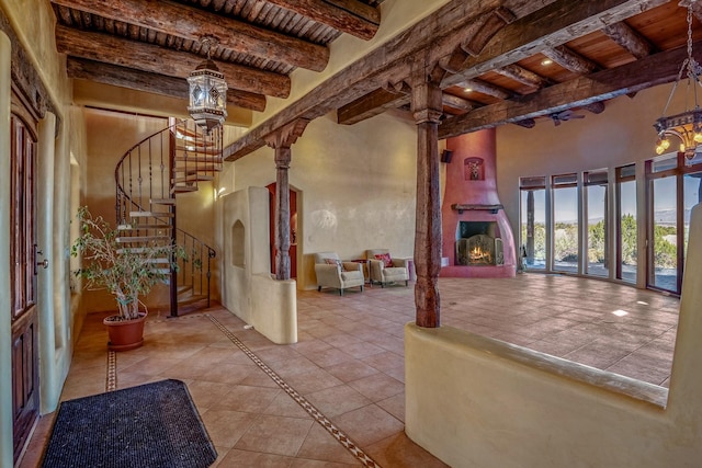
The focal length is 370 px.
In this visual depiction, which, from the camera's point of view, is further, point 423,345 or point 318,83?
point 318,83

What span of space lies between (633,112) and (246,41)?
8.60m

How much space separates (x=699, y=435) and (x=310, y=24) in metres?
3.75

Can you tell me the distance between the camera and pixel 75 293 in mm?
4598

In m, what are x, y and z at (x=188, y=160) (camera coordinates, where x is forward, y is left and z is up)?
(6.26, 2.78, 1.25)

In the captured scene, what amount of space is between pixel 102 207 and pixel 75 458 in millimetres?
5172

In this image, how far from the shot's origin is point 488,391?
195 centimetres

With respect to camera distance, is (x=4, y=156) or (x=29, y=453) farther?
(x=29, y=453)

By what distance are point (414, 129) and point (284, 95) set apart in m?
5.96

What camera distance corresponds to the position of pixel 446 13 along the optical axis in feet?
7.91

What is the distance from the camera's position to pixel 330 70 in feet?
12.2

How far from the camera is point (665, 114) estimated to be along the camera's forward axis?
7254mm

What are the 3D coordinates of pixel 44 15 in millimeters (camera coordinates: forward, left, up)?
(2814, 2354, 1676)

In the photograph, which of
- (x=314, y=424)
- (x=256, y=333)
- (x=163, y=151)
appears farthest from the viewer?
(x=163, y=151)

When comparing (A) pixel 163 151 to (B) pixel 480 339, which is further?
(A) pixel 163 151

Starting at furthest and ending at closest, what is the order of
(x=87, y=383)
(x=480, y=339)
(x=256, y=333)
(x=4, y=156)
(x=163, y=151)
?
1. (x=163, y=151)
2. (x=256, y=333)
3. (x=87, y=383)
4. (x=480, y=339)
5. (x=4, y=156)

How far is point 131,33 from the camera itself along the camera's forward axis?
366 centimetres

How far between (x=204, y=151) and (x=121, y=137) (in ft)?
5.03

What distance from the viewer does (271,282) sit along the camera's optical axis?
462 centimetres

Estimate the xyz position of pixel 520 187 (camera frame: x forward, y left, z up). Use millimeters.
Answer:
(10820, -5002, 1360)

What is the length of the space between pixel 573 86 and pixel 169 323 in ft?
24.3

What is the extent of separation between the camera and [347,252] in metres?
8.69

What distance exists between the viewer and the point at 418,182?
8.74 ft
